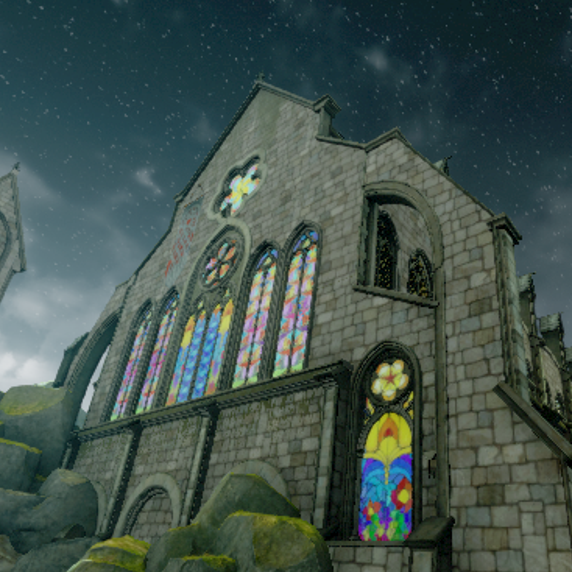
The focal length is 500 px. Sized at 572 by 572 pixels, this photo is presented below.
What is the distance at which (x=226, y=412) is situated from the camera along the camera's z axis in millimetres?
17458

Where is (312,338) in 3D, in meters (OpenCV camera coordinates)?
(0.95, 1.79, 16.51)

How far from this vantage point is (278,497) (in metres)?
12.9

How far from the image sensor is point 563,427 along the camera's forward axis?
19.7 m

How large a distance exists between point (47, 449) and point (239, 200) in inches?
687

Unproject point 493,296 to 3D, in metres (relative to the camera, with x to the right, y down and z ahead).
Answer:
(5.30, 0.28, 12.19)

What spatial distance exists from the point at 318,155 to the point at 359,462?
13.9 m

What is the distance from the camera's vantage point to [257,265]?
854 inches

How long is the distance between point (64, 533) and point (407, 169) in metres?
17.7

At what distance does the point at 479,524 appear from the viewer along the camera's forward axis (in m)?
9.68

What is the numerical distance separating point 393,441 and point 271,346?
549 centimetres

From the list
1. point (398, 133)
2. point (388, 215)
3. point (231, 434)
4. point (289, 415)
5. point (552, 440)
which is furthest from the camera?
point (388, 215)

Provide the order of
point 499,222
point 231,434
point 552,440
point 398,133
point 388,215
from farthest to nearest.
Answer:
point 388,215 > point 398,133 > point 231,434 > point 499,222 > point 552,440

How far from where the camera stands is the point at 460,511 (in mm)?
10082

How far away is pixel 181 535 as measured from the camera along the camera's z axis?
1183cm

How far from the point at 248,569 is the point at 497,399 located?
21.3 ft

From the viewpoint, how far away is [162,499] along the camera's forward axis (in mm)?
17928

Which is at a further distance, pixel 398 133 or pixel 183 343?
pixel 183 343

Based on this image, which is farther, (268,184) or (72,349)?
(72,349)

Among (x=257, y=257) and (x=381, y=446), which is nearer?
(x=381, y=446)

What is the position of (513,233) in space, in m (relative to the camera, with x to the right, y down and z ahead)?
(6.30, -1.45, 13.29)

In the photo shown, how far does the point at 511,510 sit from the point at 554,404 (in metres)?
24.3

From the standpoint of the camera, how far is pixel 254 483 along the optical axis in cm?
1294
